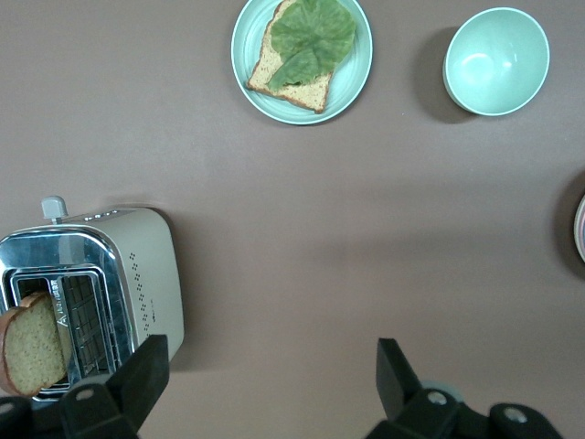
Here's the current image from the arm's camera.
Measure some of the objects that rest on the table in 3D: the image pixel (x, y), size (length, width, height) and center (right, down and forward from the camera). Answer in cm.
- mint green bowl: [498, 59], [12.7, 12.6, 5.0], [27.4, -21.3, 48.9] cm

